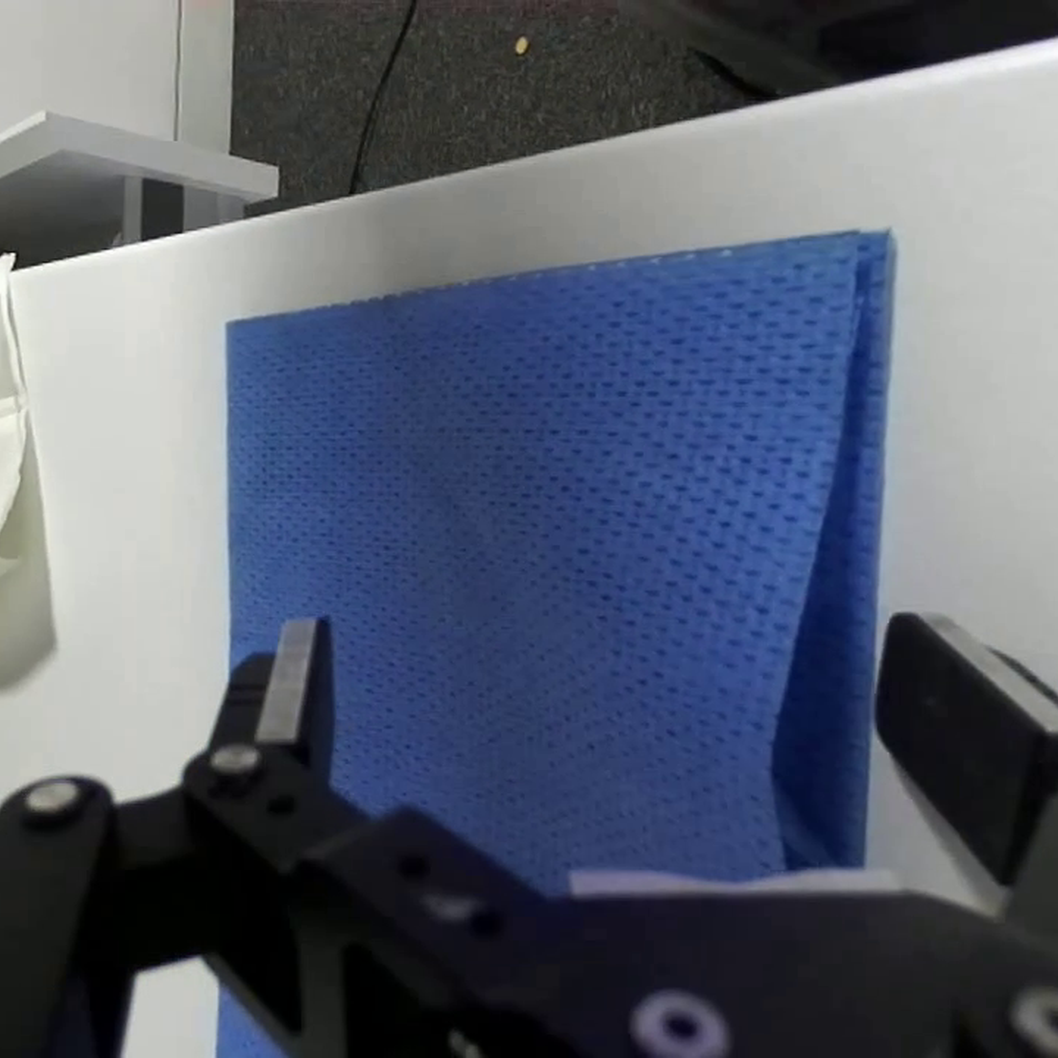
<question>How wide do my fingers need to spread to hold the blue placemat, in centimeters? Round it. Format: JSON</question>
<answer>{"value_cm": 12}</answer>
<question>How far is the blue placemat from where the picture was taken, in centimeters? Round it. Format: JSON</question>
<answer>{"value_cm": 21}</answer>
